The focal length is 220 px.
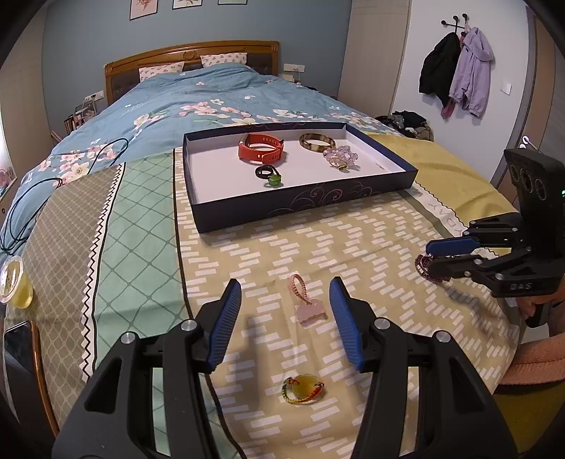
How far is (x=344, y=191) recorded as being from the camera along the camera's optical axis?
228mm

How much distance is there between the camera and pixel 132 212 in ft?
0.645

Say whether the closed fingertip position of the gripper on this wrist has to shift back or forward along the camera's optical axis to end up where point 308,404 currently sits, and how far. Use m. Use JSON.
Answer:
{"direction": "back", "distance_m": 0.035}

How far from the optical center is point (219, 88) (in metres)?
1.273

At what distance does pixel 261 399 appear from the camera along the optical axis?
0.316 feet

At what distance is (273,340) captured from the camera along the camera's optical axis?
12.6cm

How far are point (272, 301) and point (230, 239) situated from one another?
0.068 metres

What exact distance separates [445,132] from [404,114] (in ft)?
1.286

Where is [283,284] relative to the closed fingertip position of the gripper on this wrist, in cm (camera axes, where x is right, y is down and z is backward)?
(-0.1, 0.8, -2.8)

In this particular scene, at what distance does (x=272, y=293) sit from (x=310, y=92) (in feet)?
4.705

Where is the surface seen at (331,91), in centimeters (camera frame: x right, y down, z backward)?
(59.0, -174.2, -235.3)

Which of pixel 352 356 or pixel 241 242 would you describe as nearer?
pixel 352 356

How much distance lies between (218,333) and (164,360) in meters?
0.027

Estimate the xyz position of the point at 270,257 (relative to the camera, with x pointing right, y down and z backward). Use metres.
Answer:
(-0.012, 0.024, -0.177)

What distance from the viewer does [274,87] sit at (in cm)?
131.9

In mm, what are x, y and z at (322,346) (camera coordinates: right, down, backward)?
(24, 77, -126)

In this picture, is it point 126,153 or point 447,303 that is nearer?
point 447,303

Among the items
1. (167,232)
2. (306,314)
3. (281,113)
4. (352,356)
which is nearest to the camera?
(352,356)

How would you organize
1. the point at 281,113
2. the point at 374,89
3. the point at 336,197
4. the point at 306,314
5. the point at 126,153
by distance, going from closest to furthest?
the point at 306,314, the point at 336,197, the point at 126,153, the point at 281,113, the point at 374,89

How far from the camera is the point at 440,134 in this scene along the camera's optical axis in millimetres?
1339

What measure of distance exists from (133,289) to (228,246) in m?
0.089

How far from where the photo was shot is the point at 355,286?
0.532 feet

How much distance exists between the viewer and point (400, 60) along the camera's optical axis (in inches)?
54.17

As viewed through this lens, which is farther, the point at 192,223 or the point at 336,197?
the point at 336,197

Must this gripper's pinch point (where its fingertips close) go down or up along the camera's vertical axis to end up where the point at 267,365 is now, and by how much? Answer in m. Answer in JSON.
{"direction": "down", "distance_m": 0.049}

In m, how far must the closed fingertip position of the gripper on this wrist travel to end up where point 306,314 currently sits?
0.032

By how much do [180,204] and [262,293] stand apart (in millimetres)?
134
